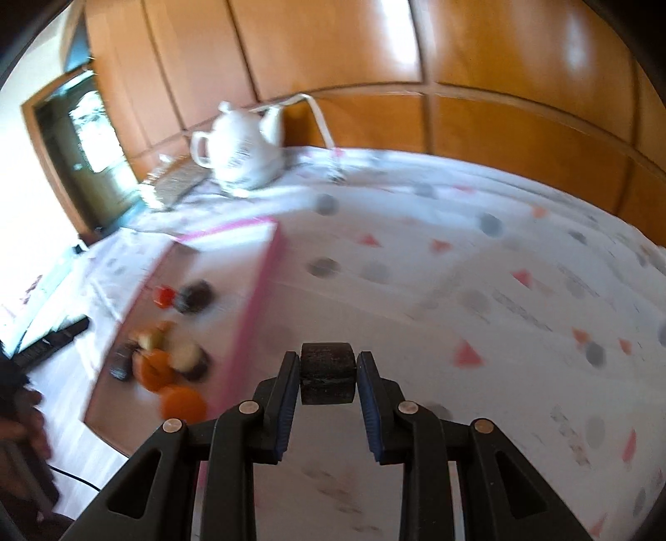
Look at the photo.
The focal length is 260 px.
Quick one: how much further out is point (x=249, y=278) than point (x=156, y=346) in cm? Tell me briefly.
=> Just about 6 centimeters.
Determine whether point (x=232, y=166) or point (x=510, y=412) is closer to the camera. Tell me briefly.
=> Point (x=510, y=412) is nearer the lens.
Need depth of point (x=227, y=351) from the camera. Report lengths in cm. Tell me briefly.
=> I'd estimate 22 centimeters.
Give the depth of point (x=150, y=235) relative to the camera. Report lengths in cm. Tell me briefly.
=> It's about 47 centimeters away.
